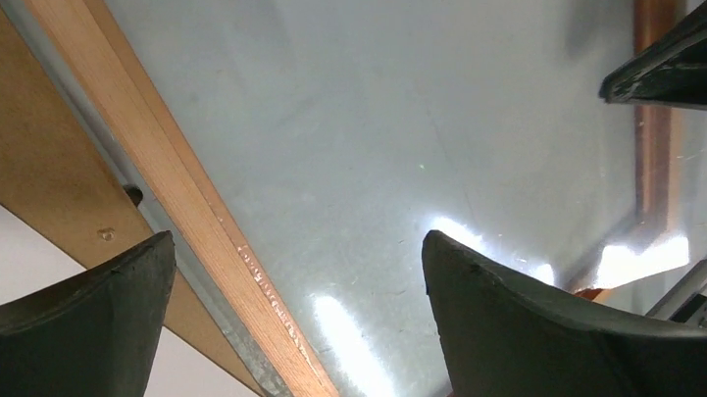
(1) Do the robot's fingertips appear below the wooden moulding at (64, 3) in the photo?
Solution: Yes.
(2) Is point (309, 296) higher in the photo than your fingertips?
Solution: No.
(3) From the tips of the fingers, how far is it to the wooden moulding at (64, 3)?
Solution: 10.7 cm.
